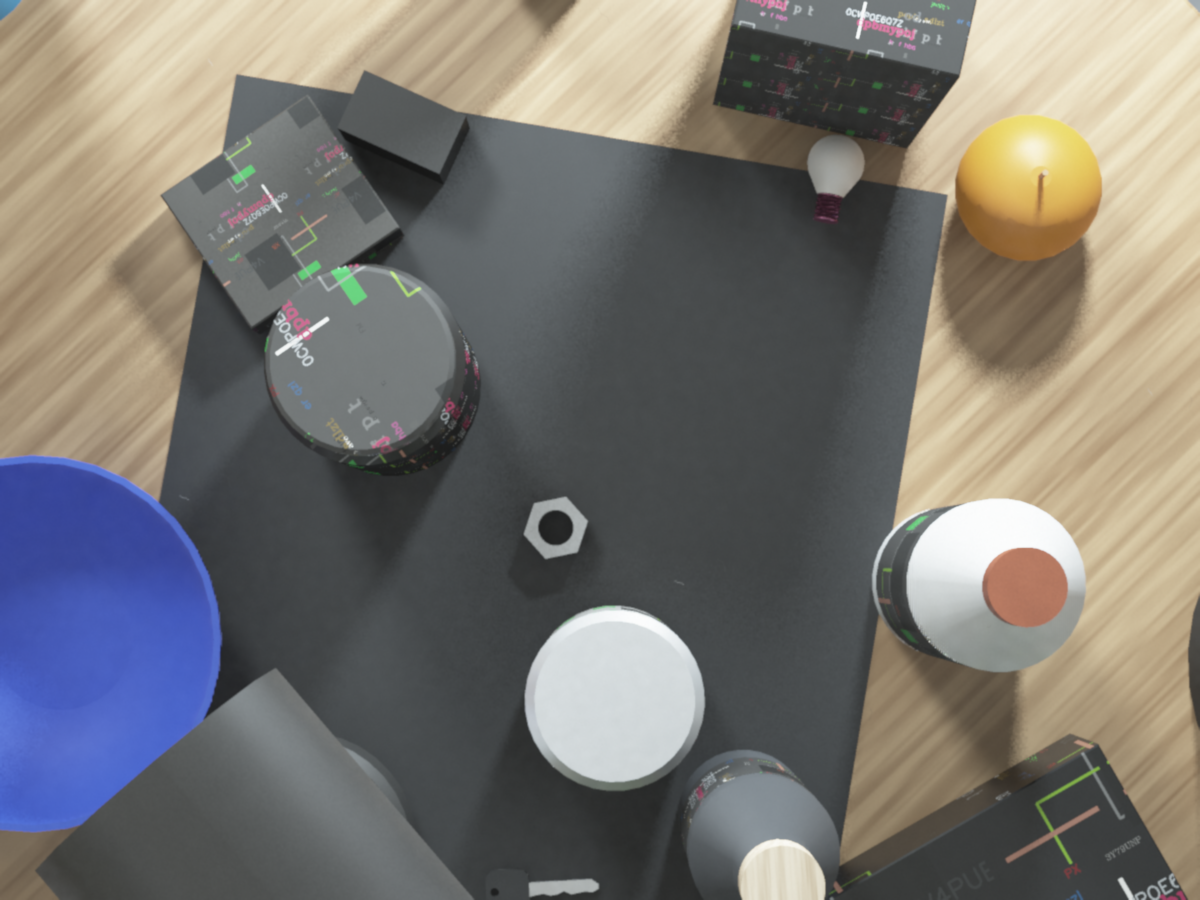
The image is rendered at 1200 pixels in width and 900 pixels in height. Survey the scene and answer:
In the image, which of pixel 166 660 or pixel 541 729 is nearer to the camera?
pixel 541 729

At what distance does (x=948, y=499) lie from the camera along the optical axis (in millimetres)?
1048

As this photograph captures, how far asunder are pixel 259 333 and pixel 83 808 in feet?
0.746

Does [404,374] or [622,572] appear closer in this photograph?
[404,374]

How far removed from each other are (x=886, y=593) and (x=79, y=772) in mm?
370

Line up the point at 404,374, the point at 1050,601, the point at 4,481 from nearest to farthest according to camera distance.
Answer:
the point at 1050,601 → the point at 404,374 → the point at 4,481

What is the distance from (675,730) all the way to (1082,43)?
1.253 feet

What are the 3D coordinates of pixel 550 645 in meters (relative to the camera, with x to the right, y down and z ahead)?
(-0.020, 0.080, 0.937)

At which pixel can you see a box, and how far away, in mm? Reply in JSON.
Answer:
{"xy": [281, 212], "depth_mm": 1028}

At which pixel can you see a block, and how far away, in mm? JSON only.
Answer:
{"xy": [404, 127], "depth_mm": 1026}

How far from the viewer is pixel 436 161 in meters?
1.025

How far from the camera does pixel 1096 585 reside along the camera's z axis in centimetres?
104.6

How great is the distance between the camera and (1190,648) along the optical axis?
1.040 m

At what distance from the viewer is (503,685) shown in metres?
1.044

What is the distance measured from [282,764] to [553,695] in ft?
1.272

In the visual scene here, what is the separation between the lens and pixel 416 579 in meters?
1.046

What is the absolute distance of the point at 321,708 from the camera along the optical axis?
104.3 centimetres

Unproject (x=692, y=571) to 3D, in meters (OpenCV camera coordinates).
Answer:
(0.043, 0.056, 1.046)

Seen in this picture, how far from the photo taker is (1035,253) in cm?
101.4
